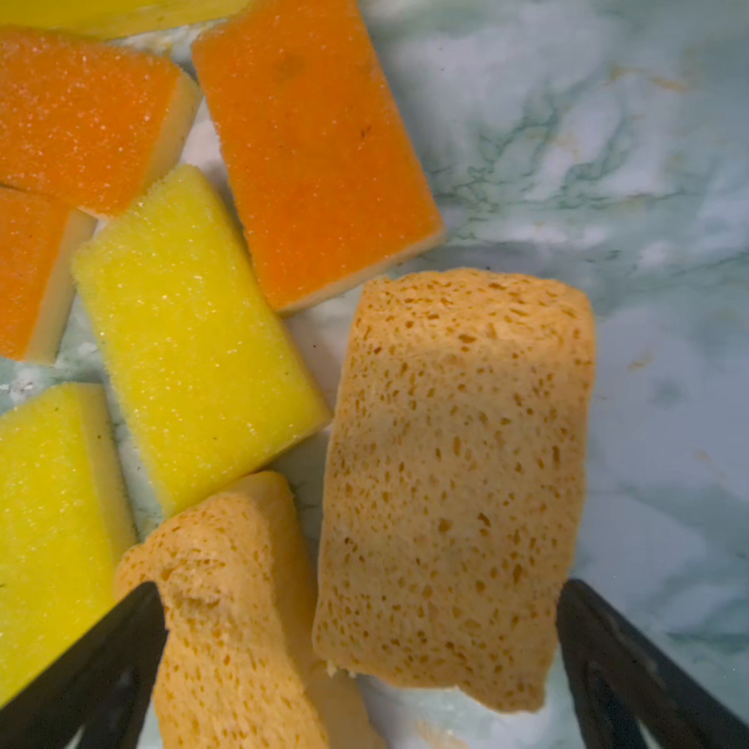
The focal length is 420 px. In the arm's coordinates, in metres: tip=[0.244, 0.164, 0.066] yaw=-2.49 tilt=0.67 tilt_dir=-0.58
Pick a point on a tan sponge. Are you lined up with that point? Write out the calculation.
Tan sponge: at (452, 508)
Where the gripper would land if lowered vertically: (367, 575)
Gap right in the image ≈ 0.023 m
Gap up in the image ≈ 0.017 m
Image right, in the arm's axes = (cos(yaw), sin(yaw)) = (cos(-2.49), sin(-2.49)) = (-0.795, -0.606)
Image up, in the arm's axes = (-sin(yaw), cos(yaw)) = (0.606, -0.795)
Move = gap right · image right + gap up · image up = 0.023 · (-0.795, -0.606) + 0.017 · (0.606, -0.795) = (-0.008, -0.027) m
New position = tip + move = (0.244, 0.164) + (-0.008, -0.027) = (0.236, 0.137) m
Distance to move = √((-0.008)² + (-0.027)²) = 0.028 m
Lined up (within 0.02 m)? 0.028 ≥ 0.02, so no
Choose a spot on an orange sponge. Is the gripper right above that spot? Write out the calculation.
Orange sponge: at (78, 118)
Where the gripper would land if lowered vertically: (367, 575)
Gap right in the image ≈ -0.138 m
Gap up in the image ≈ 0.169 m
Image right, in the arm's axes = (cos(yaw), sin(yaw)) = (cos(-2.49), sin(-2.49)) = (-0.795, -0.606)
Image up, in the arm's axes = (-sin(yaw), cos(yaw)) = (0.606, -0.795)
Move = gap right · image right + gap up · image up = -0.138 · (-0.795, -0.606) + 0.169 · (0.606, -0.795) = (0.212, -0.051) m
New position = tip + move = (0.244, 0.164) + (0.212, -0.051) = (0.456, 0.113) m
Distance to move = √(0.212² + (-0.051)²) = 0.218 m
Lined up (within 0.02 m)? 0.218 ≥ 0.02, so no
